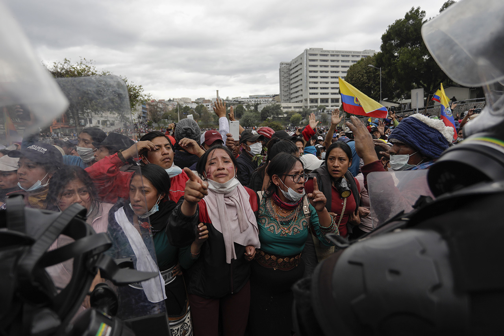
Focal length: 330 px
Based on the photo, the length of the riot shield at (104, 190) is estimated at 0.8 m.
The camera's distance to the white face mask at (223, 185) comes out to 1.6 m.
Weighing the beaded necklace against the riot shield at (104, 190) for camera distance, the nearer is the riot shield.
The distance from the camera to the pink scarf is 1.6 m.
